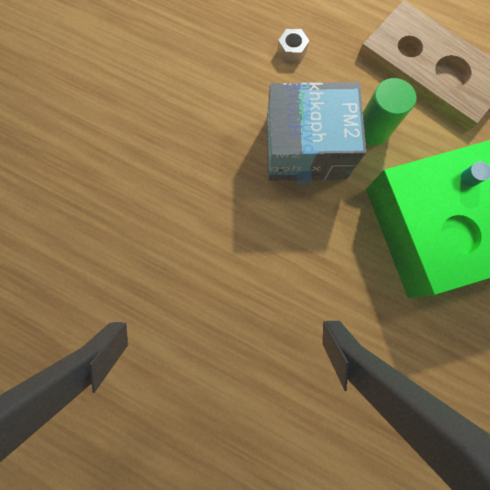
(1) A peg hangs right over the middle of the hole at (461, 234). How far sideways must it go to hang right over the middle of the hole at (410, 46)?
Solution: 19.3 centimeters
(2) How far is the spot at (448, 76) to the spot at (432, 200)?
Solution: 15.7 centimeters
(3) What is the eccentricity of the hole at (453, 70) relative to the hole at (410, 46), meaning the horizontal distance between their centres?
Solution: 4.6 centimeters
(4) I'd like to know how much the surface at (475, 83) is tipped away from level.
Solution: 0 deg
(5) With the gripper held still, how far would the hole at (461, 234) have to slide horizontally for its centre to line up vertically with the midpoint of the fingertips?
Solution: 18.6 centimeters
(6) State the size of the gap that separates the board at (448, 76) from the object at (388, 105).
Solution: 4.1 centimeters
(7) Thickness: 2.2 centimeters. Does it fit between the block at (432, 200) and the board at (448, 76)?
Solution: Yep
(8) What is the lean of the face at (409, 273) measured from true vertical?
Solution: 0 deg
